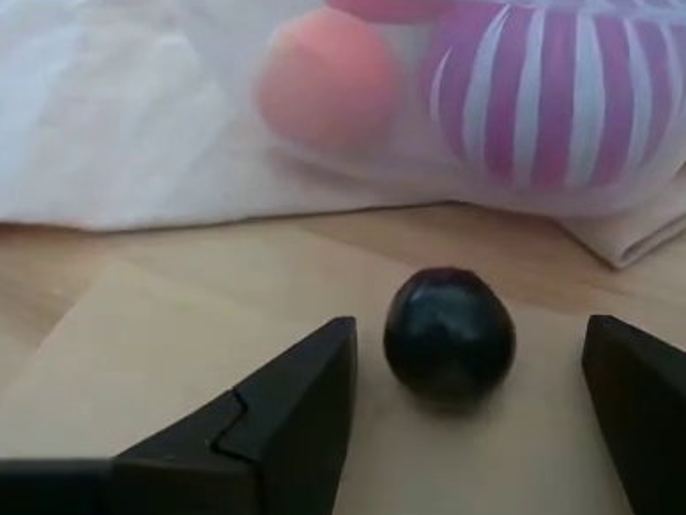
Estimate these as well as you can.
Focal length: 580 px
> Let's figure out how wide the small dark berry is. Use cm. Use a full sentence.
In reality, the small dark berry is 2.2 cm wide.
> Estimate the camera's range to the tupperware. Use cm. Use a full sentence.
The range from the camera to the tupperware is 9.9 cm.
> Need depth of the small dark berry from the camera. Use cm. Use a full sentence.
The distance between the lens and the small dark berry is 9.1 cm.
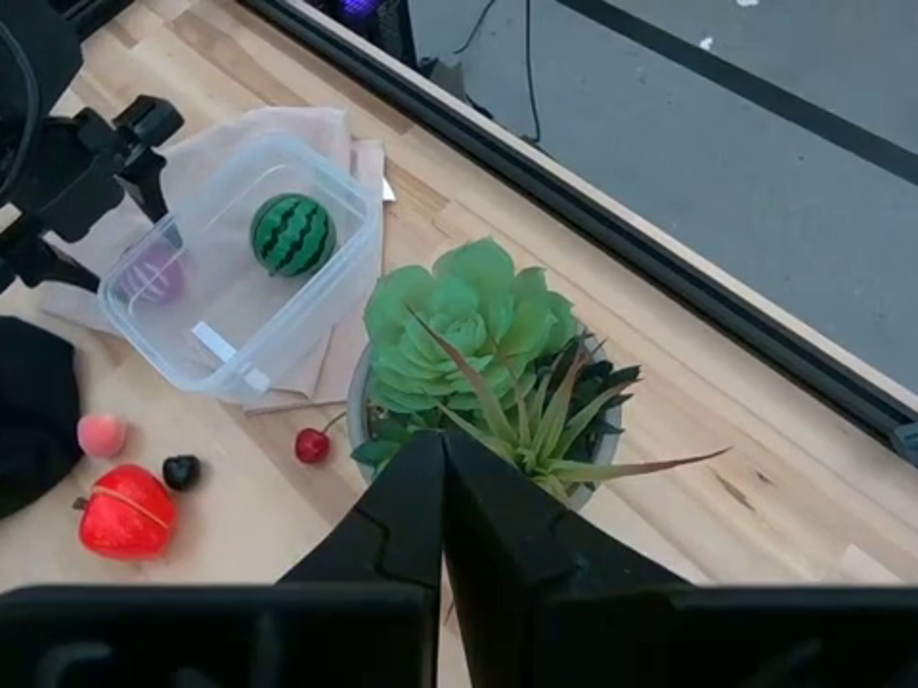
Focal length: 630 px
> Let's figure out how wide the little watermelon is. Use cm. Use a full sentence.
In reality, the little watermelon is 6.0 cm wide.
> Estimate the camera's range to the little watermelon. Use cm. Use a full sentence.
The range from the camera to the little watermelon is 43.1 cm.
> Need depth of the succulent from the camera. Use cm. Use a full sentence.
The distance between the lens and the succulent is 27.8 cm.
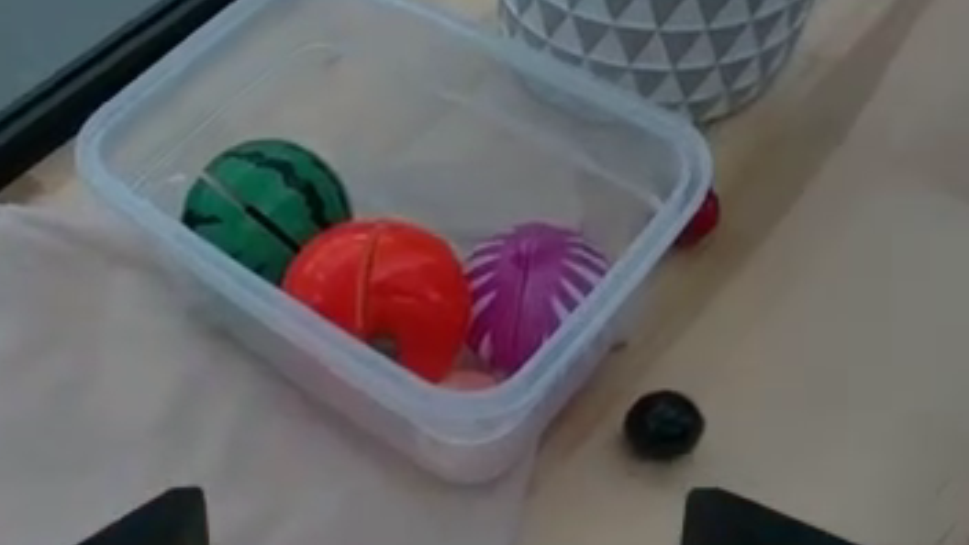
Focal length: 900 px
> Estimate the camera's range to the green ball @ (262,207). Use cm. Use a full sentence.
The range from the camera to the green ball @ (262,207) is 29.8 cm.
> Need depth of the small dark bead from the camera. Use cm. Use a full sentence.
The distance between the lens and the small dark bead is 29.1 cm.
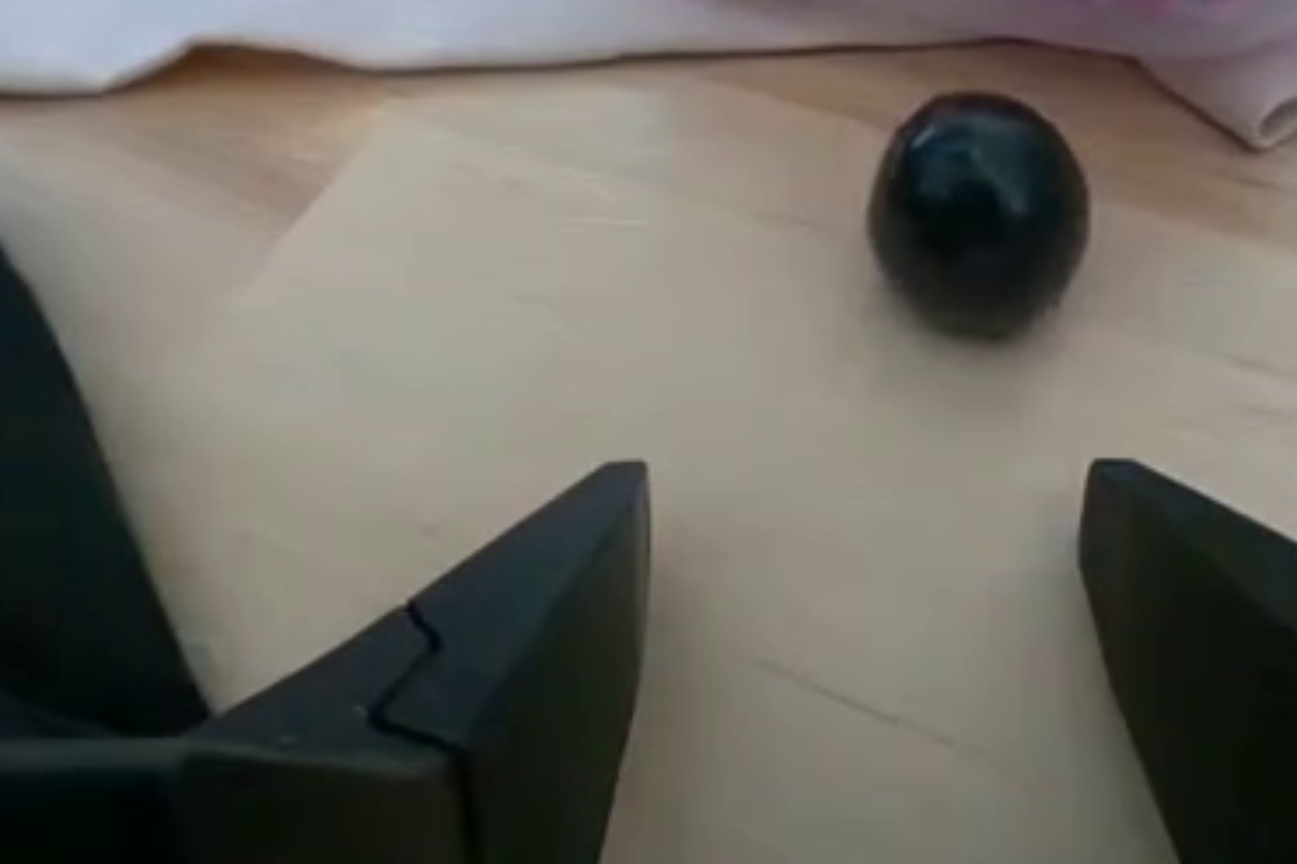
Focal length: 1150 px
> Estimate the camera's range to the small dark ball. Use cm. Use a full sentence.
The range from the camera to the small dark ball is 10.8 cm.
